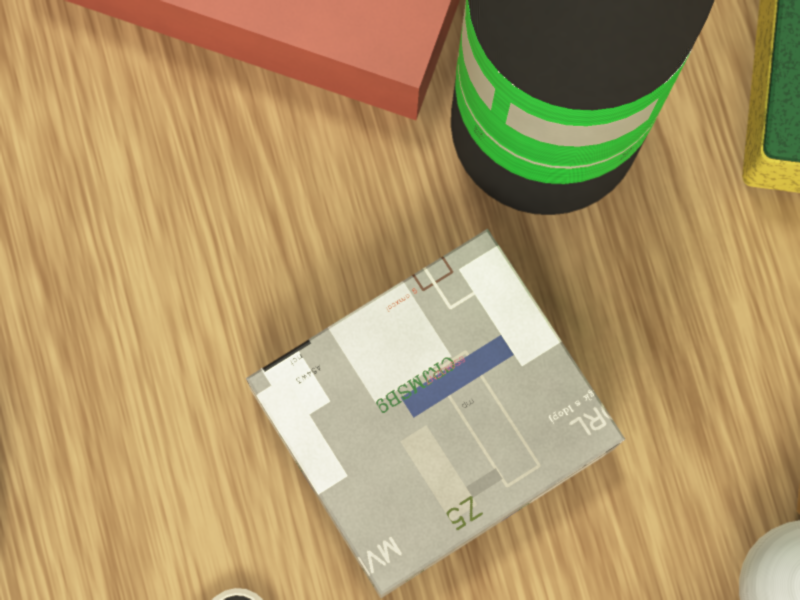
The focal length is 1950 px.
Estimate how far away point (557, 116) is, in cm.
49.8
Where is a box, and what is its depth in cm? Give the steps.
Location: (434, 412)
Endpoints: (312, 488), (557, 335)
Size in pixels = √((557 - 312)² + (488 - 335)²) = 289 px
Physical size ≈ 8.4 cm
Distance from the camera = focal length · physical size / size in pixels = 1950 · 8.4 / 289 = 56.7 cm
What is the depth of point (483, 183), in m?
0.596
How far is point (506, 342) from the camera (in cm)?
56.6
